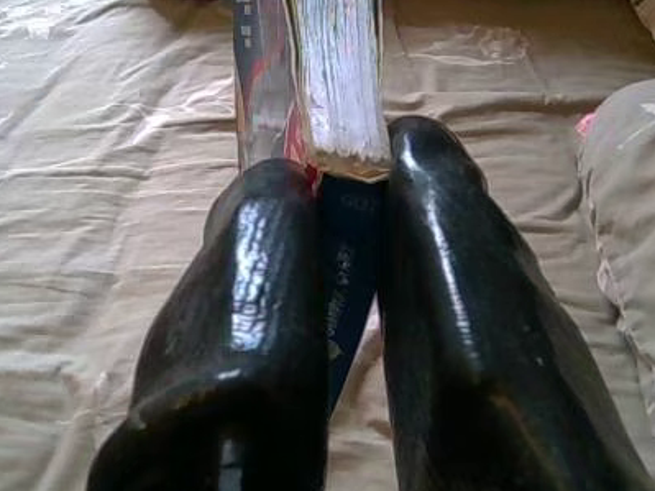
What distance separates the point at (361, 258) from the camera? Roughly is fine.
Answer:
around 3 in
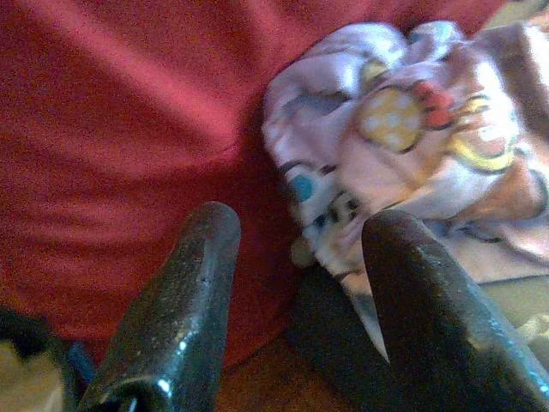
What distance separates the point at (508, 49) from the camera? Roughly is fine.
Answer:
around 13 in
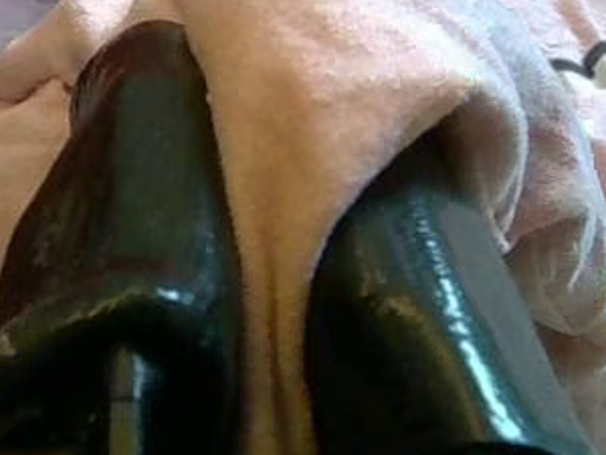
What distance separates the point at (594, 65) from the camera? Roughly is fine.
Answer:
around 22 in
